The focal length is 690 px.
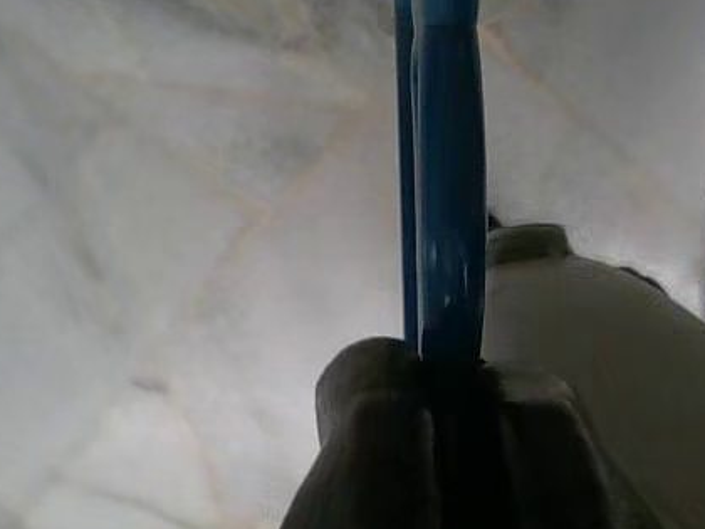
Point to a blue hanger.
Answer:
(445,121)

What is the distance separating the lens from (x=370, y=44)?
1.776 ft

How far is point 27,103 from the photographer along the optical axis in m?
0.592

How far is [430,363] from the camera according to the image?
87mm

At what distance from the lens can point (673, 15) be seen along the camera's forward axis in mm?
516

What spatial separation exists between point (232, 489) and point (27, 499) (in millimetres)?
222

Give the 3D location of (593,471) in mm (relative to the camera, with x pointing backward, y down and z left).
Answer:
(-65, 20, -24)

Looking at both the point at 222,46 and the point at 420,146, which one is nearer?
the point at 420,146

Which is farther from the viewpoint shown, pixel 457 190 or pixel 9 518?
pixel 9 518

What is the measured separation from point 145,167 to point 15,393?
0.887 feet

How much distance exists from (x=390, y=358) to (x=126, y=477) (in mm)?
663

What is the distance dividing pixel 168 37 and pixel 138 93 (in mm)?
52

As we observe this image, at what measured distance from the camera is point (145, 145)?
0.584 metres

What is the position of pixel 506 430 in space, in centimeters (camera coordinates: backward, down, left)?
(-7.1, 1.8, -1.6)

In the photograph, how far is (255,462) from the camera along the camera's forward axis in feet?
2.143

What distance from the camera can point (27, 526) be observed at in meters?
0.712

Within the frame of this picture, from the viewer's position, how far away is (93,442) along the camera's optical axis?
0.672 meters

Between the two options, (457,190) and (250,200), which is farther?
(250,200)
